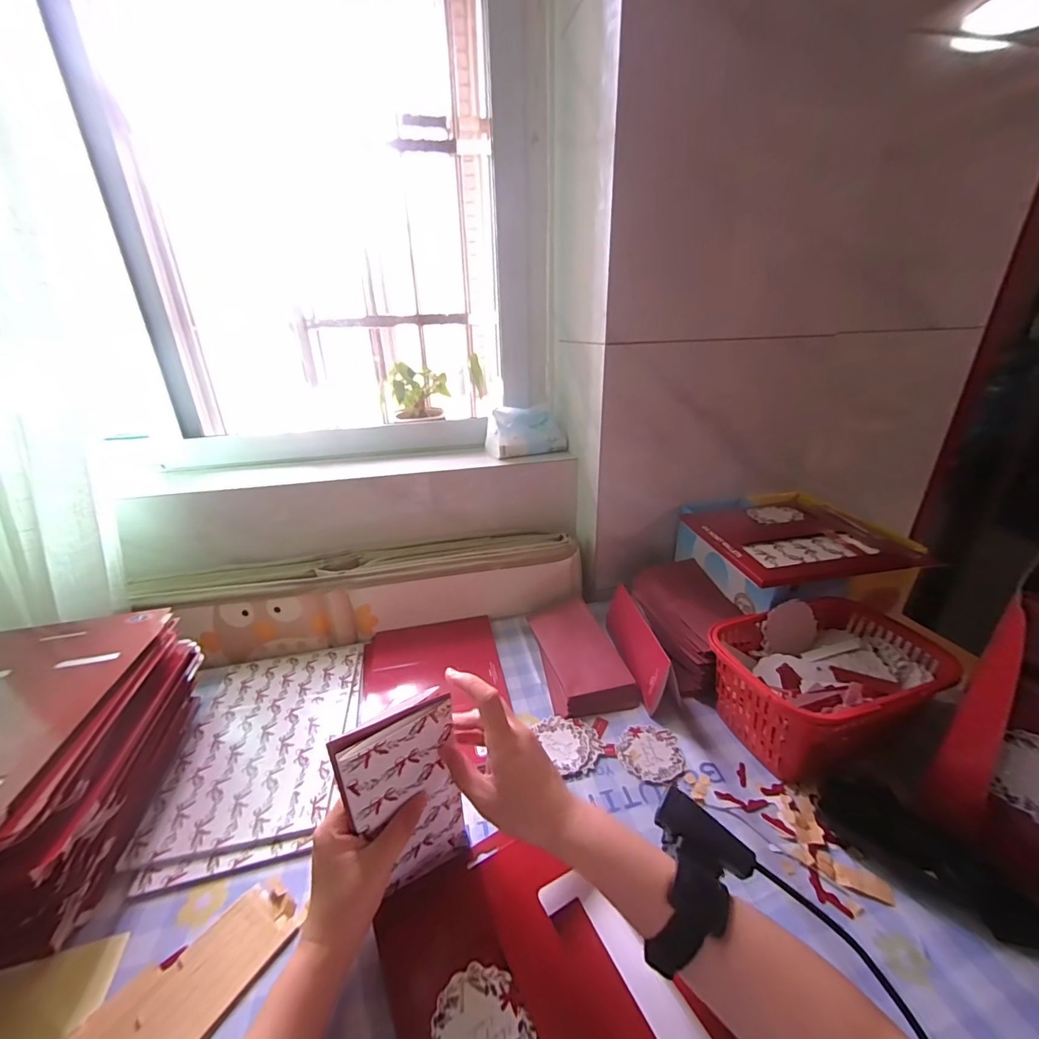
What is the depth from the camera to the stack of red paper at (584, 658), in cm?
61.9
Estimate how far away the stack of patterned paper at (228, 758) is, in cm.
51.0
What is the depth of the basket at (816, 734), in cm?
49.6
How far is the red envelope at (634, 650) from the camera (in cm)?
59.1
